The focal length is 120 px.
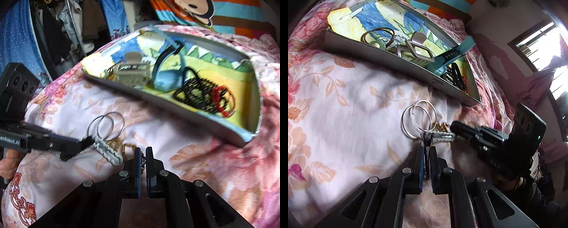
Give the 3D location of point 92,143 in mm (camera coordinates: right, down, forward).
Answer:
(-62, 37, 135)

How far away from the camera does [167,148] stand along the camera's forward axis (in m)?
0.131

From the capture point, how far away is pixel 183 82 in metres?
0.149

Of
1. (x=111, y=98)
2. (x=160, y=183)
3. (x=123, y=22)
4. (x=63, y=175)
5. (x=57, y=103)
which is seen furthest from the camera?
(x=123, y=22)

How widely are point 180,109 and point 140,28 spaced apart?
4.643 ft

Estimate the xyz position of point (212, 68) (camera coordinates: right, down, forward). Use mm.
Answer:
(144, -93, 187)

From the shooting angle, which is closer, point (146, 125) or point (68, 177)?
point (68, 177)

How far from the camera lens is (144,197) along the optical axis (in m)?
0.083

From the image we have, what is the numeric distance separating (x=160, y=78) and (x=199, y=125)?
8.6 centimetres

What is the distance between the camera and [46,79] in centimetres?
59.7

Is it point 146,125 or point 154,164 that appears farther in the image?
point 146,125

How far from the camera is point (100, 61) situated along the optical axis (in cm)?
25.9

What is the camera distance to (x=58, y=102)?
213mm

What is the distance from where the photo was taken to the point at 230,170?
0.073 meters

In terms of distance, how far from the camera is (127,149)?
130mm

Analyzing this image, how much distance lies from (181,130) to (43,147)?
169 mm

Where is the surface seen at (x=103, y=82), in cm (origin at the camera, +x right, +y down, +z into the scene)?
(-6.7, -5.9, 19.9)

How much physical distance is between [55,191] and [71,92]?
0.207m

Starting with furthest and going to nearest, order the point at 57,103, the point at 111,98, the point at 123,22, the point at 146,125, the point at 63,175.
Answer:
the point at 123,22, the point at 57,103, the point at 111,98, the point at 146,125, the point at 63,175

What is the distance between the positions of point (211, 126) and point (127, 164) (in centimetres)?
9.6

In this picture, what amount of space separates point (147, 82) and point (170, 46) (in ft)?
0.241

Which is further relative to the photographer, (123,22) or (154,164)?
(123,22)

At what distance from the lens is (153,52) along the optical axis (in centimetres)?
26.5
